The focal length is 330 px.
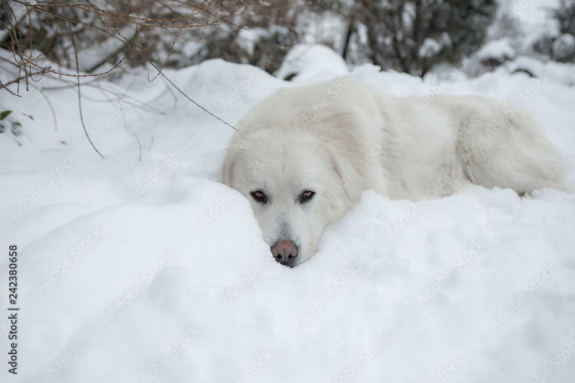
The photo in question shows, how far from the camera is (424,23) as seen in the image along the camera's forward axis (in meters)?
11.4

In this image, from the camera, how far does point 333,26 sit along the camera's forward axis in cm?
946

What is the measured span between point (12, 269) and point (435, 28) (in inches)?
517

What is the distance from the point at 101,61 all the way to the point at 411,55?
9982 millimetres

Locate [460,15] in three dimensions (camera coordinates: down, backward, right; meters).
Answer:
(-5.89, -11.20, 5.79)

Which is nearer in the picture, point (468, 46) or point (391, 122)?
point (391, 122)

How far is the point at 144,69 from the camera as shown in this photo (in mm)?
6156

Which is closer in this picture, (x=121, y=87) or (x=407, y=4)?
(x=121, y=87)

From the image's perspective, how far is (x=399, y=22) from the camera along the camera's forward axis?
11258mm

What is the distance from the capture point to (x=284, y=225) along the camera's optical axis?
2271mm

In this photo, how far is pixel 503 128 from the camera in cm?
336

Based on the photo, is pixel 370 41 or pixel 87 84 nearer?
pixel 87 84

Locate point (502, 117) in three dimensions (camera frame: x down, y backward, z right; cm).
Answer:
(-75, -339, 218)

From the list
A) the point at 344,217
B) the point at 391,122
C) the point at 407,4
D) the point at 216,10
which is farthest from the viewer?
the point at 407,4

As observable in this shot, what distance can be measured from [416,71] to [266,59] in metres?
6.78

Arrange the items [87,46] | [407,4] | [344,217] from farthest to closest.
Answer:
[407,4] → [87,46] → [344,217]

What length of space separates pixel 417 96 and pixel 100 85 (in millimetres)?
4249

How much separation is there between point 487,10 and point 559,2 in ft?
20.3

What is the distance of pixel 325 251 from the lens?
2244mm

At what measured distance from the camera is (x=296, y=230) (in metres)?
2.26

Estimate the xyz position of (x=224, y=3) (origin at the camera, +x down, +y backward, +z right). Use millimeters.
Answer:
(-2486, -4422, -833)

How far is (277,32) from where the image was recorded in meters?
7.84

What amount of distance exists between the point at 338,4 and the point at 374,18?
194 cm
